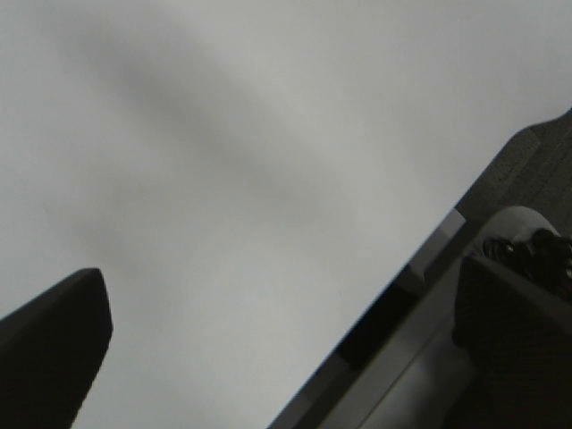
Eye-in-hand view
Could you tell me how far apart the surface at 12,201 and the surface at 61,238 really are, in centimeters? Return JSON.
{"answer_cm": 3.3}
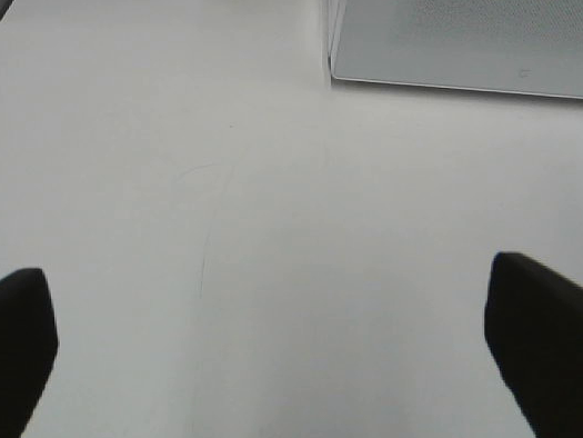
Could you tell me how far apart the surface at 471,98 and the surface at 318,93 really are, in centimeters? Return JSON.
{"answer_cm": 15.4}
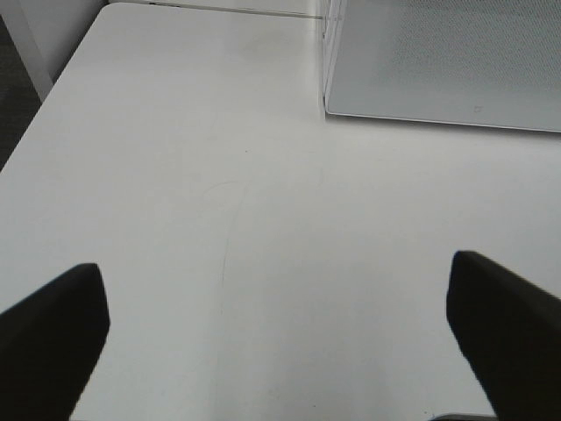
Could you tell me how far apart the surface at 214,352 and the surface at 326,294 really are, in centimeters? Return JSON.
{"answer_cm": 11.1}
